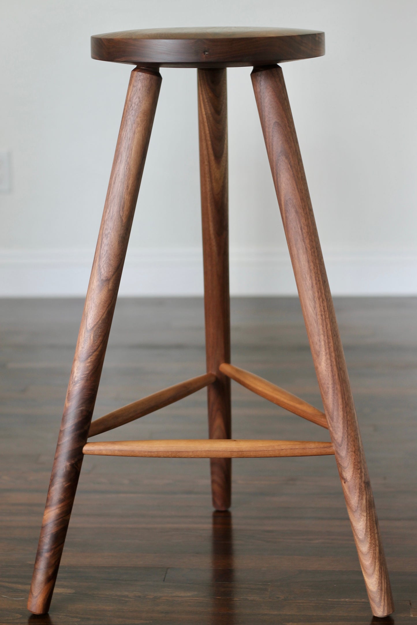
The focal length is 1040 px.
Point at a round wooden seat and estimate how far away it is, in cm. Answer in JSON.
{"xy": [207, 47], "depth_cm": 139.8}
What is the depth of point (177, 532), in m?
1.798
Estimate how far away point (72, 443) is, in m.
1.532
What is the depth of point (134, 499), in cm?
191.5
